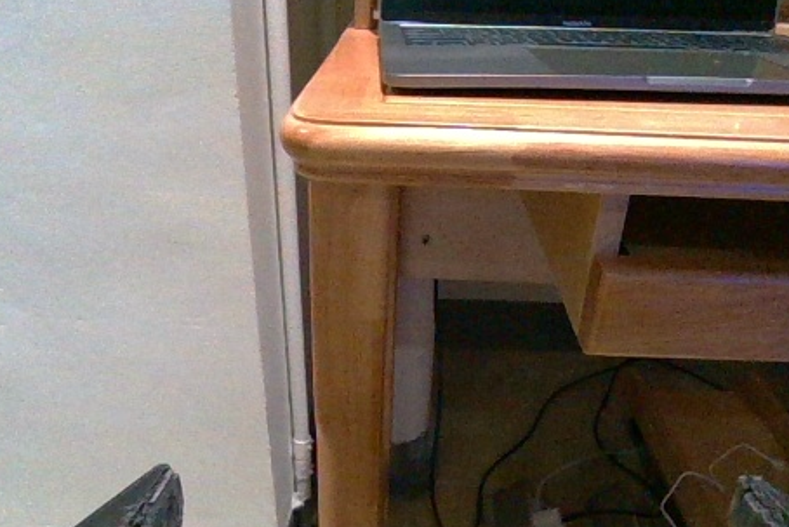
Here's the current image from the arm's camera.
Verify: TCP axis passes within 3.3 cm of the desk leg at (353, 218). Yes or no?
No
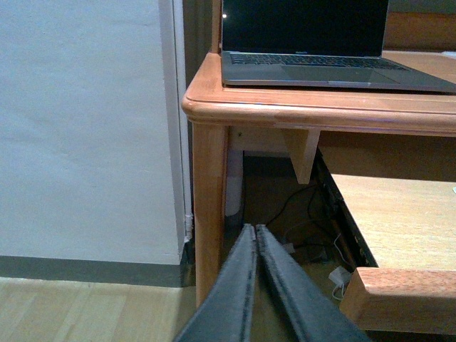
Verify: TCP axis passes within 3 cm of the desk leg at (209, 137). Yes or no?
No
